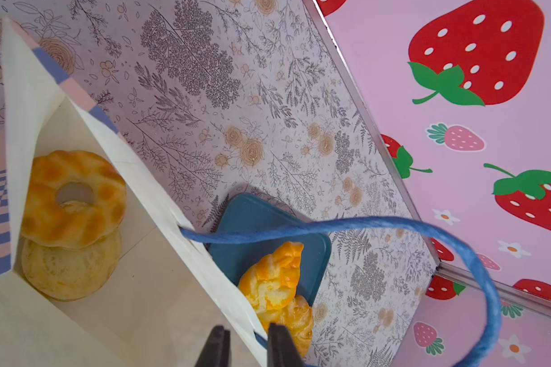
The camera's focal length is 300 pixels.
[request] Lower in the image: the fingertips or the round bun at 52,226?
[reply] the fingertips
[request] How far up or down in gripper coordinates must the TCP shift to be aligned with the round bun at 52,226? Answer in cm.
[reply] down: 8.6 cm
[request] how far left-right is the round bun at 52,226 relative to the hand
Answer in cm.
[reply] left: 18.7 cm
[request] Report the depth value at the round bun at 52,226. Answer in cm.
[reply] approximately 28.0 cm
